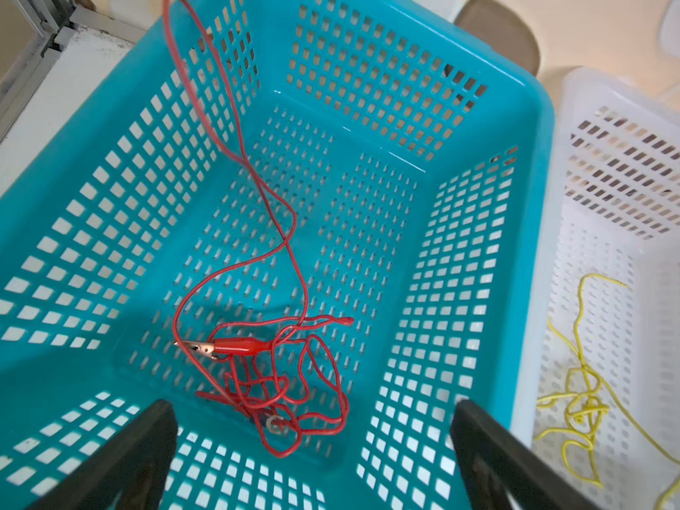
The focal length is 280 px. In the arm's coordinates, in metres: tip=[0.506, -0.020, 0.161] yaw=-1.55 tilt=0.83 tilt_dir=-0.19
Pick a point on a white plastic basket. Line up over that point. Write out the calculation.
White plastic basket: at (640, 162)
Spot straight below the gripper: (274, 388)
Gap right in the image: about 0.333 m
Gap up in the image: about 0.183 m
Image right, in the arm's axes = (cos(yaw), sin(yaw)) = (cos(-1.55), sin(-1.55)) = (0.021, -1.000)
Image up, in the arm's axes = (-sin(yaw), cos(yaw)) = (1.000, 0.021)
Move = gap right * image right + gap up * image up = 0.333 * (0.021, -1.000) + 0.183 * (1.000, 0.021) = (0.190, -0.329) m
New position = tip + move = (0.506, -0.020) + (0.190, -0.329) = (0.696, -0.349) m
Length of the move = sqrt(0.190^2 + (-0.329)^2) = 0.380 m
Lined up to begin with (within 0.02 m)? 0.380 >= 0.02, so no
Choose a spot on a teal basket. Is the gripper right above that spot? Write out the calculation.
Teal basket: at (396, 124)
Spot straight below the gripper: (274, 388)
Gap right in the image: about 0.105 m
Gap up in the image: about 0.218 m
Image right, in the arm's axes = (cos(yaw), sin(yaw)) = (cos(-1.55), sin(-1.55)) = (0.021, -1.000)
Image up, in the arm's axes = (-sin(yaw), cos(yaw)) = (1.000, 0.021)
Move = gap right * image right + gap up * image up = 0.105 * (0.021, -1.000) + 0.218 * (1.000, 0.021) = (0.220, -0.100) m
New position = tip + move = (0.506, -0.020) + (0.220, -0.100) = (0.726, -0.120) m
Length of the move = sqrt(0.220^2 + (-0.100)^2) = 0.242 m
Lined up (within 0.02 m)? 0.242 >= 0.02, so no
